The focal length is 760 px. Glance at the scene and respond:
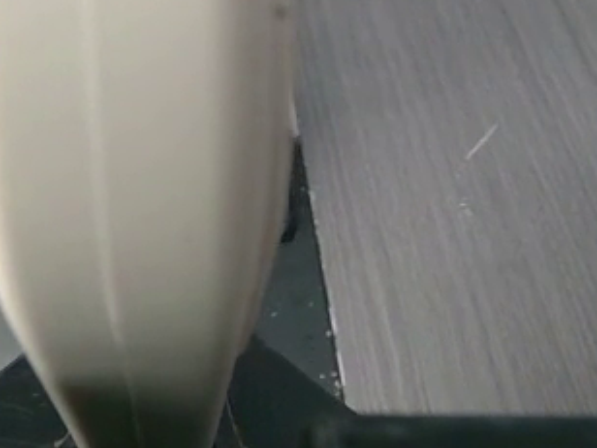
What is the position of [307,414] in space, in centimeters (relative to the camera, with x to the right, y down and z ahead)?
(0.1, 2.0, 8.1)

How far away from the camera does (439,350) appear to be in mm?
383

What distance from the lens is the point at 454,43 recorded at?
45.6cm

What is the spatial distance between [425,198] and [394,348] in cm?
8.3

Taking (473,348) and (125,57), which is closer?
(125,57)

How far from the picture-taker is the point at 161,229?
2.12 inches

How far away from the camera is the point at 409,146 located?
439 mm

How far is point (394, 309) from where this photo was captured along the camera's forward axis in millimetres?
402

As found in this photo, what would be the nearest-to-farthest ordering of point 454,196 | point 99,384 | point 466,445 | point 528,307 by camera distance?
point 466,445
point 99,384
point 528,307
point 454,196

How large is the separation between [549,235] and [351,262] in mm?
100

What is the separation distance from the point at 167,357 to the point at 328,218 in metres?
0.38

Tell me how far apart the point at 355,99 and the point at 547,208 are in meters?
0.14

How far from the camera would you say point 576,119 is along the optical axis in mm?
403

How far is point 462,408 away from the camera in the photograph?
0.37 metres

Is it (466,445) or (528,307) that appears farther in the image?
(528,307)

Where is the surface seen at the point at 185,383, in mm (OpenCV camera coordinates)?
(-10, 14, 65)

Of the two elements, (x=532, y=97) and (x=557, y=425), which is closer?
(x=557, y=425)

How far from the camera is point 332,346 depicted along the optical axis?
40.8 cm

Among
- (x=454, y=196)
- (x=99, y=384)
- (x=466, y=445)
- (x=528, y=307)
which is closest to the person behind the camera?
(x=466, y=445)

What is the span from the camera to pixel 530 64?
42.7 cm

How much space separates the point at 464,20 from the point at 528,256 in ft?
0.51

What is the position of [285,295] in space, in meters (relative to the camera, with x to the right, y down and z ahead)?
(-0.008, 0.040, 0.432)

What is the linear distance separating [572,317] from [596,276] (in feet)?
0.07
